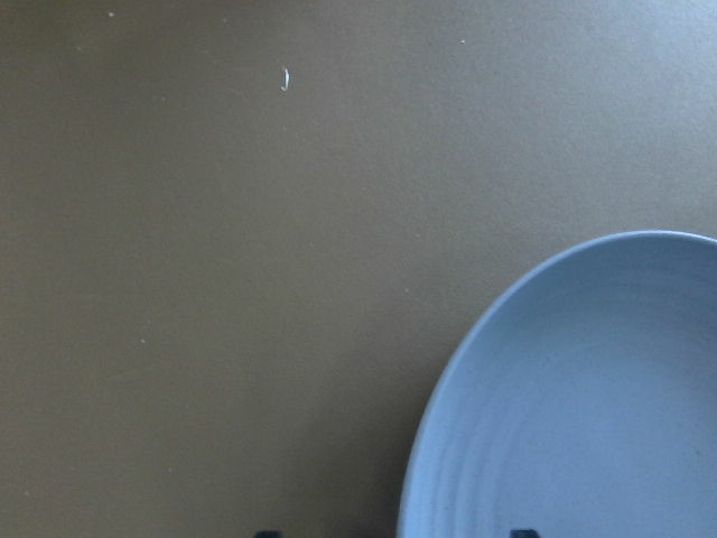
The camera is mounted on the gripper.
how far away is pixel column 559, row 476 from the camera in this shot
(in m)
0.196 meters.

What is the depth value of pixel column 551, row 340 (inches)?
8.1 inches.

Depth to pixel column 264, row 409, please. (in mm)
177 millimeters.

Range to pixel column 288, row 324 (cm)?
18.5 centimeters.

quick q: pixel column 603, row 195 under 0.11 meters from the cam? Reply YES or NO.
NO.

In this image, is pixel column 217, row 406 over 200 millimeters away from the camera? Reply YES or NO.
NO.

